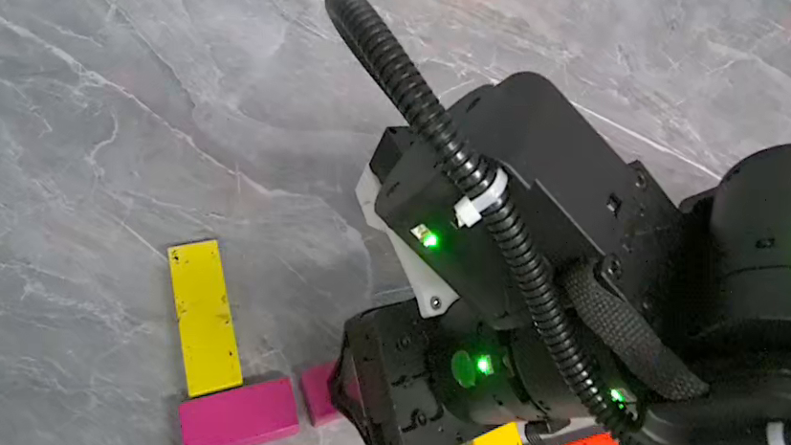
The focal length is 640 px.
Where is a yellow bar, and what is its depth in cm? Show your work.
Position in the image: (205, 318)
Edges: (193, 243), (216, 391)
Span in the image = sqrt((216 - 193)^2 + (391 - 243)^2) = 150 px
Real span: about 8.6 cm
Distance from the camera = focal length * real span / span in the image = 640 * 8.6 / 150 = 36.7 cm
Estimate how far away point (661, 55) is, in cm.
63.6
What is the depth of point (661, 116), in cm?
58.8
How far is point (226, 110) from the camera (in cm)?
46.5
